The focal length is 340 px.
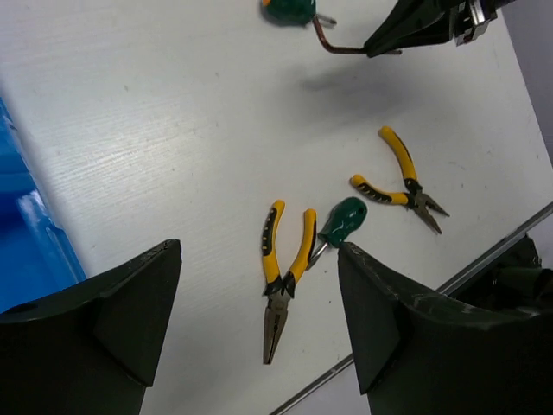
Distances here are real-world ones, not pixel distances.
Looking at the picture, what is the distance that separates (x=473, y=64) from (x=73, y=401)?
62.1cm

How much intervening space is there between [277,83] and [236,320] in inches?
10.08

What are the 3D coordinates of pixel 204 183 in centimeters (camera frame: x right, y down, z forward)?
(-6.4, -2.7, 33.4)

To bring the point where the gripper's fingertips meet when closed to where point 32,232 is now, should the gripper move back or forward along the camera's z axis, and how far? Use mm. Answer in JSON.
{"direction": "forward", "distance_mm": 82}

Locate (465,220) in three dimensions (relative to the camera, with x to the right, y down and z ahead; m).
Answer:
(0.279, 0.014, 0.480)

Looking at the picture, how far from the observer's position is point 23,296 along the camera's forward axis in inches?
10.60

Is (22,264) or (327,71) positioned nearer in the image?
(22,264)

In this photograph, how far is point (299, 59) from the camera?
0.388 meters

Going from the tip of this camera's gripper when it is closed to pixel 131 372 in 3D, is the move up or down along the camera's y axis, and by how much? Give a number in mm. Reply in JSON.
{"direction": "down", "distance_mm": 31}

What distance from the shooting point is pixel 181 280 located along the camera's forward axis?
0.319 metres

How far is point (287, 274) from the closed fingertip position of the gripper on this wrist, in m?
0.213

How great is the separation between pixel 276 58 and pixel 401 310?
1.168 feet

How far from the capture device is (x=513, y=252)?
20.00 inches

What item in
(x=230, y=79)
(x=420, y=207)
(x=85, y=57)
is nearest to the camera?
(x=85, y=57)

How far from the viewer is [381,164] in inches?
16.75

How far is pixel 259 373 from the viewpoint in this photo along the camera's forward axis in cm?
34.3

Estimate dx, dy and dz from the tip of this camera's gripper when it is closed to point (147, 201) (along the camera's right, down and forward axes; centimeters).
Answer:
(-10.8, -2.6, 16.2)

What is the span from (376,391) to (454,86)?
51.7cm

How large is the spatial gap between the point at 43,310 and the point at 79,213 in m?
0.246

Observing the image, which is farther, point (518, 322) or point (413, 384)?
point (413, 384)

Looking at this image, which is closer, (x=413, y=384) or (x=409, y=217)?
(x=413, y=384)

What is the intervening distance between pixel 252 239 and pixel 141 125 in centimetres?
15.3

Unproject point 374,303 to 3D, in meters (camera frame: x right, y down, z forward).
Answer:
(0.030, 0.026, 0.096)

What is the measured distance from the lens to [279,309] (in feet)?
1.135

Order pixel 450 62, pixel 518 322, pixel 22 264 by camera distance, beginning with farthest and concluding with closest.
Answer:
pixel 450 62, pixel 22 264, pixel 518 322

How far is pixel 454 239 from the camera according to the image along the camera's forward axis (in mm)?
469

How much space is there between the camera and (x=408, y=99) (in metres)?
0.452
